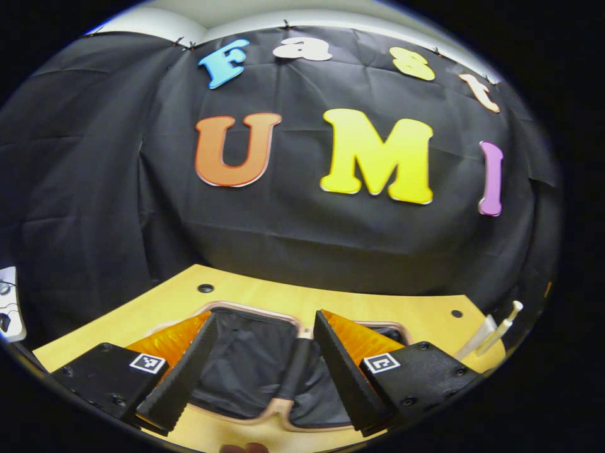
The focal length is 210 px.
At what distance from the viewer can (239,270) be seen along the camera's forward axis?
639 millimetres

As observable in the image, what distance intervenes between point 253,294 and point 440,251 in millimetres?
598

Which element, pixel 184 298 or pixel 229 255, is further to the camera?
pixel 229 255

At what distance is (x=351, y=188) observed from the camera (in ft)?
1.745

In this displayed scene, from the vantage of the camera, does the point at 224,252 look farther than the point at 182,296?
Yes

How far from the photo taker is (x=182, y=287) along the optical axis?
0.500 m

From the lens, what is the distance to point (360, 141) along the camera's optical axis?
1.659ft

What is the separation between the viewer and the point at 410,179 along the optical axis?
0.500 metres

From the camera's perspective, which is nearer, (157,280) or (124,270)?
(124,270)

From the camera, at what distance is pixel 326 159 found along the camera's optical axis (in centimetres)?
53.5

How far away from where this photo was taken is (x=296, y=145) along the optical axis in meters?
0.543

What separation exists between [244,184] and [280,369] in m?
0.552

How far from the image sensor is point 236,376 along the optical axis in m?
0.207

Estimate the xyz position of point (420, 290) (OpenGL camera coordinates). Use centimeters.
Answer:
(41.5, -24.2, -57.1)

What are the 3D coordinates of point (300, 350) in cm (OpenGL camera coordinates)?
(0.5, -23.1, -27.0)

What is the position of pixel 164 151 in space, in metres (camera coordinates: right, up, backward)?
(-0.485, 0.317, -0.544)

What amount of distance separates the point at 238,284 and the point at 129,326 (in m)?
0.364

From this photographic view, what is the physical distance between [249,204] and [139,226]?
0.462 m

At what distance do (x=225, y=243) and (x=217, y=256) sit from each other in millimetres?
70

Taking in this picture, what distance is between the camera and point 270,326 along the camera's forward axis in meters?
0.345

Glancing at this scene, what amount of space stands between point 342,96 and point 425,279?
712 mm
